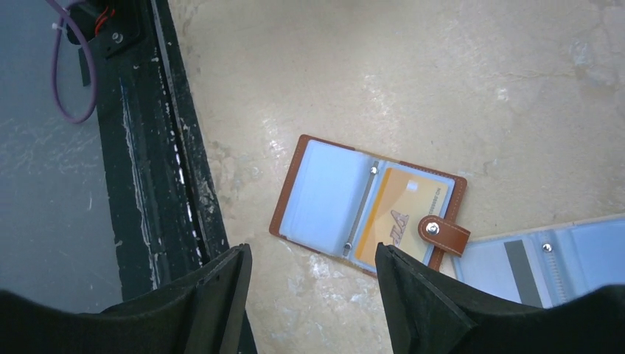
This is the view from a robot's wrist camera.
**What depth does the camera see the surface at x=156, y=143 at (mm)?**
388 mm

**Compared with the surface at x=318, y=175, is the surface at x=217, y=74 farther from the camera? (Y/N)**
Y

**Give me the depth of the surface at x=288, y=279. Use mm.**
309 mm

